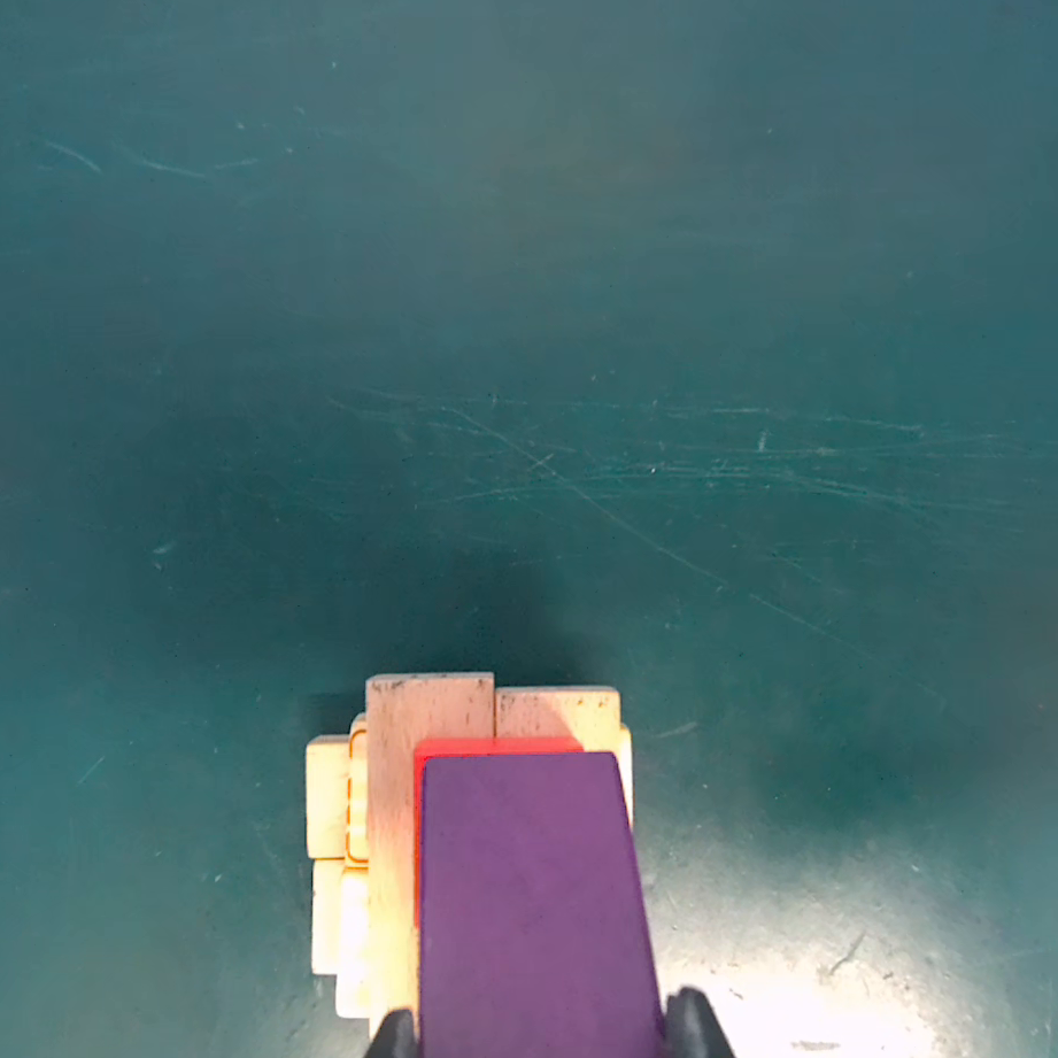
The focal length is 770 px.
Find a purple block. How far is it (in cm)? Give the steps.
Pixel: (541, 994)
Edges: (421, 956), (649, 945)
Size in pixels = √((649 − 421)² + (956 − 945)²) = 228 px
Physical size ≈ 3.0 cm
Depth = focal length × physical size / size in pixels = 770 × 3.0 / 228 = 10.1 cm
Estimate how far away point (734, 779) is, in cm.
19.3
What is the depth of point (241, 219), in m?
0.19
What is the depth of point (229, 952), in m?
0.19
